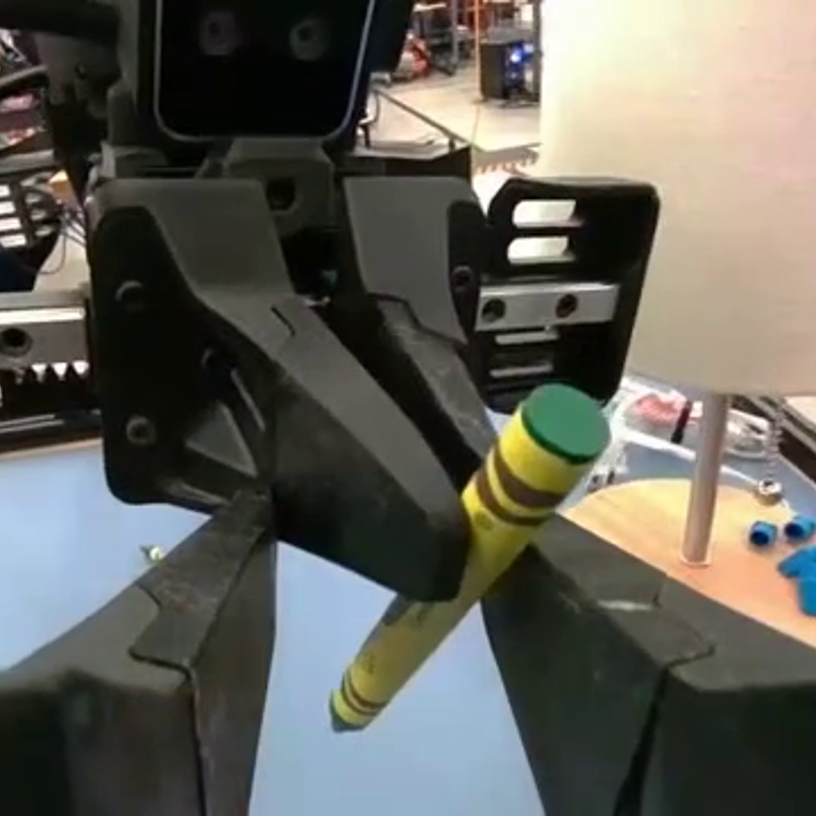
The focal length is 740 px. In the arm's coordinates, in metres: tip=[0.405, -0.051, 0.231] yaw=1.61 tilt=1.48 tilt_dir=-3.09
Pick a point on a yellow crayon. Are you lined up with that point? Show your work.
Yellow crayon: pixel (554, 440)
Spot straight below the gripper: (371, 529)
Offset right in the image ≈ 0.016 m
Offset up in the image ≈ -0.034 m, ignoring height (the point only appears above the landing spot because of the viewpoint)
Image right, in the arm's axes = (cos(yaw), sin(yaw)) = (cos(1.61), sin(1.61)) = (-0.039, 0.999)
Image up, in the arm's axes = (-sin(yaw), cos(yaw)) = (-0.999, -0.039)
Move = offset right · image right + offset up · image up = 0.016 · (-0.039, 0.999) + (-0.034) · (-0.999, -0.039) = (0.033, 0.017) m
Goal = tip + move = (0.405, -0.051) + (0.033, 0.017) = (0.438, -0.034) m
Distance to move = √(0.033² + 0.017²) = 0.037 m
Lined up (within 0.02 m)? 0.037 ≥ 0.02, so no
